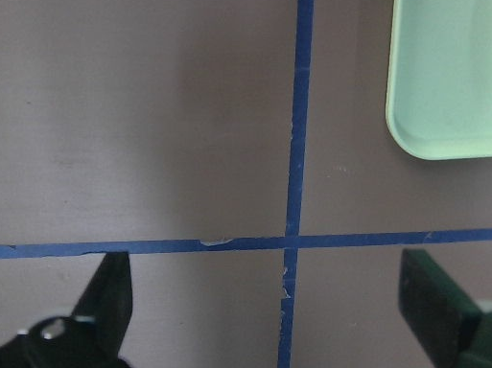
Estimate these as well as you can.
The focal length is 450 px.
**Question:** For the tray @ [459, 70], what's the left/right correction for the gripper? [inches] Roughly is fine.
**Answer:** right by 5

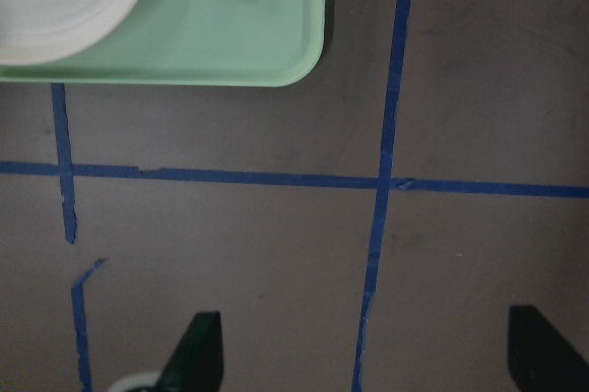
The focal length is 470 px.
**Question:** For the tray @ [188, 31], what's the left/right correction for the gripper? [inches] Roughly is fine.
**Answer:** left by 4

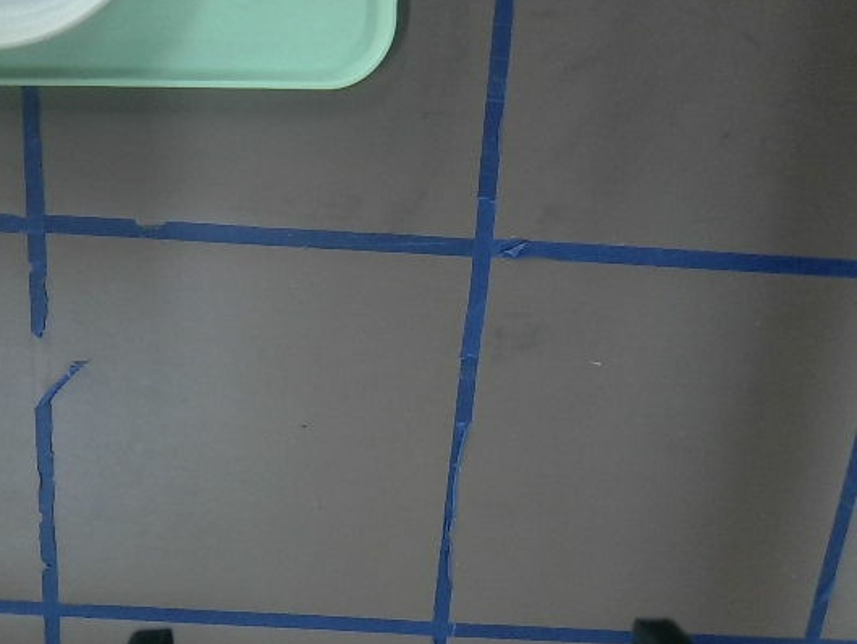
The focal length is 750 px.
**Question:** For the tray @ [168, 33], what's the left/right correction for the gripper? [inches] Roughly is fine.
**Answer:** left by 4

